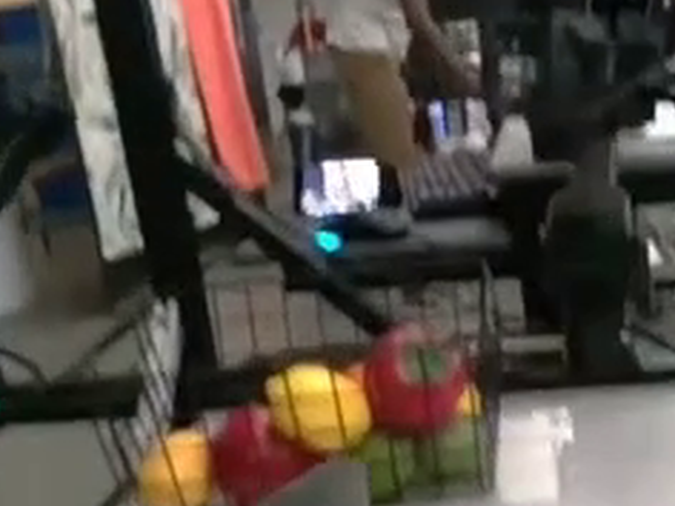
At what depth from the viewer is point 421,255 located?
1.143m

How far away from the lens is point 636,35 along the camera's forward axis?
0.580 m

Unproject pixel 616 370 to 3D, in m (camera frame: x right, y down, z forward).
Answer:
(0.244, 0.102, 0.784)

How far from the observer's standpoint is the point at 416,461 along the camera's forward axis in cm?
64.6

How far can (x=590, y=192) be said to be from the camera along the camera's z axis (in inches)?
29.29

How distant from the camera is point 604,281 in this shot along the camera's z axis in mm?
764

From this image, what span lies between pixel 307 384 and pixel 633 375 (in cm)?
29.6

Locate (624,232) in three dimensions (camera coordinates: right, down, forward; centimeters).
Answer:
(23.7, -1.7, 74.4)

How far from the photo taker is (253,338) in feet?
2.996

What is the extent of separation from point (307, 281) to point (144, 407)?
17.3 centimetres

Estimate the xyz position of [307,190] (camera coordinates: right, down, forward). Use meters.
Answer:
(-0.036, -0.087, 1.360)

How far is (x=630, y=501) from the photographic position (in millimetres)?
595

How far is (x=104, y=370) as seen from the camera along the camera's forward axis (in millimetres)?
938

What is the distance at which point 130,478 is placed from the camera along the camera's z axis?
0.727 m
